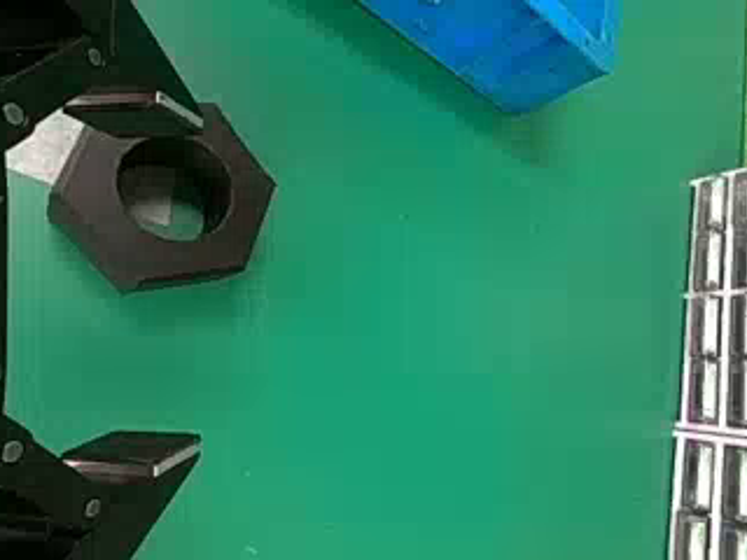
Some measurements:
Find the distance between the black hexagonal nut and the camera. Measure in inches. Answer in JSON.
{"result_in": 8.4}

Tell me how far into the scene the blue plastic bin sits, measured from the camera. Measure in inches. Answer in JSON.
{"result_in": 14.9}

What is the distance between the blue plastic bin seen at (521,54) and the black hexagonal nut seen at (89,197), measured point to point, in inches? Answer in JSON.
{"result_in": 11.9}

